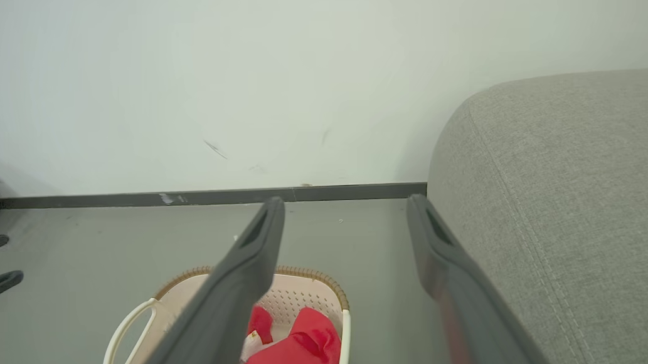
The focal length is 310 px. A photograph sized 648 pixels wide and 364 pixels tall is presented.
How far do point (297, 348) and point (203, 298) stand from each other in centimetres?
37.1

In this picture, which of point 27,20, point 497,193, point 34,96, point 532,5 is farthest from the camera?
point 34,96

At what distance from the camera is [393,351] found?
478mm

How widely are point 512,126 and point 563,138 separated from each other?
0.159 feet

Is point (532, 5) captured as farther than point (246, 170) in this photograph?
No

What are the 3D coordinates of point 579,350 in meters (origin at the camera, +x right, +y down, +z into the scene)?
(0.144, 0.095, 0.163)

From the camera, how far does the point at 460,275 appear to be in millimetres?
72

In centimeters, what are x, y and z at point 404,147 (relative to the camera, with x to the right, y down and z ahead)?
(16.4, -7.0, 63.0)

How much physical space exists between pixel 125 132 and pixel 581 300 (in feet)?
2.674

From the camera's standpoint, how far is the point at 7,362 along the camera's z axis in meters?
0.553

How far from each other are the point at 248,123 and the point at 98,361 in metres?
0.521

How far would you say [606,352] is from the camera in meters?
0.153

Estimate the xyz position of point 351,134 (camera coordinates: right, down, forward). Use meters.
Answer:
(0.056, -0.095, 0.626)

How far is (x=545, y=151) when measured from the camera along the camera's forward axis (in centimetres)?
26.2

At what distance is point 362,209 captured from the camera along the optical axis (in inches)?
28.42

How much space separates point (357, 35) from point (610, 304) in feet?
1.523

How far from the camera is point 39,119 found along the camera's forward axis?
704 mm

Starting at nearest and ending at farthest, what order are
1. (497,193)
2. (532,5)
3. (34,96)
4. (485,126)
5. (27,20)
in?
(497,193), (485,126), (532,5), (27,20), (34,96)

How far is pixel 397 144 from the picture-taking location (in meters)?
0.628

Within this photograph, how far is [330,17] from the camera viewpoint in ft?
1.600

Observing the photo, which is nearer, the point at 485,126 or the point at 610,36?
the point at 485,126

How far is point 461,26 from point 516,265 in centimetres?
39.1

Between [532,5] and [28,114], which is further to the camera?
[28,114]
